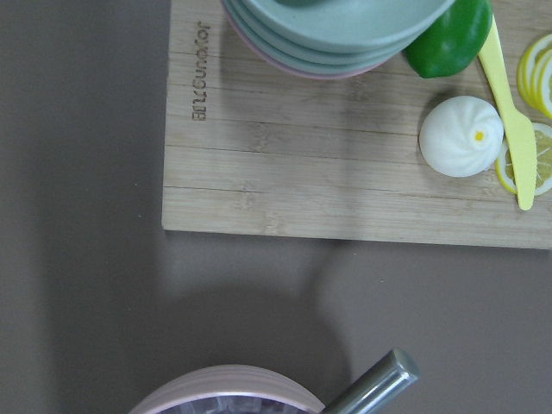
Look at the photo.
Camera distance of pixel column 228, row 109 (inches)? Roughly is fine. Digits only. 12
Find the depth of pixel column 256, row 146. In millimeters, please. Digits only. 302
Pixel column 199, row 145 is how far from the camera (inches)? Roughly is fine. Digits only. 12
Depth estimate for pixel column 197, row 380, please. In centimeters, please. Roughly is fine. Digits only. 26
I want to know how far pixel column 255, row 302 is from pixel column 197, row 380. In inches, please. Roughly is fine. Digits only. 4
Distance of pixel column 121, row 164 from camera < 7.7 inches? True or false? False
